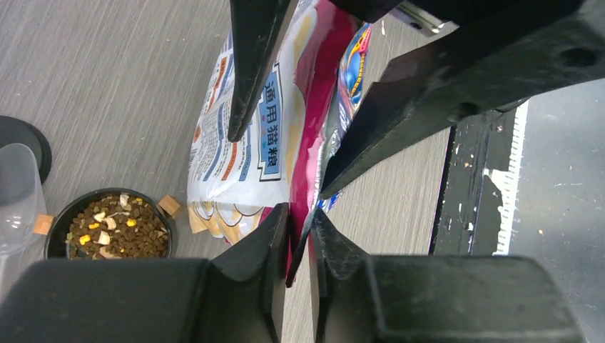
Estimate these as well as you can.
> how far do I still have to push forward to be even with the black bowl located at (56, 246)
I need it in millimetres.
approximately 73 millimetres
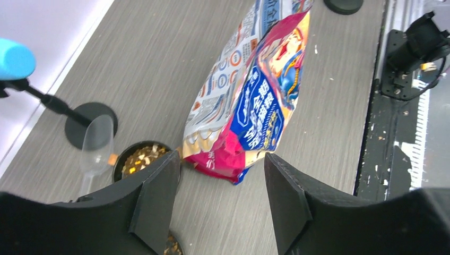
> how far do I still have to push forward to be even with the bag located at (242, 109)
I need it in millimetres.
approximately 95 millimetres
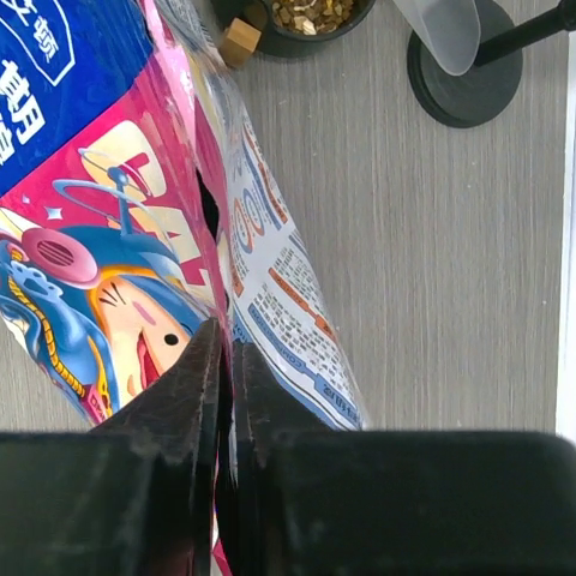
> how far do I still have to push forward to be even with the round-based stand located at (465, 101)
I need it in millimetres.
approximately 324 millimetres
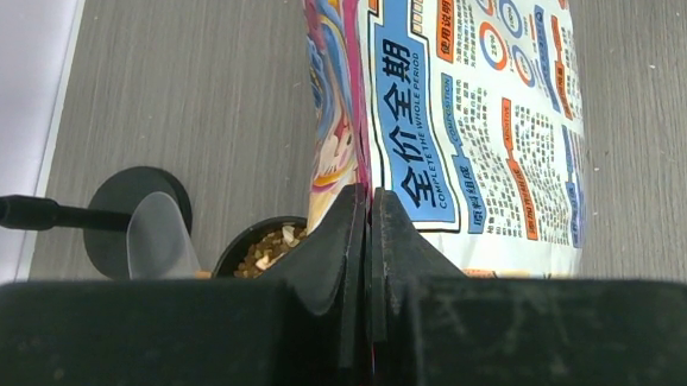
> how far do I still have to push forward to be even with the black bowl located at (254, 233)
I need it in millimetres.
approximately 122 millimetres
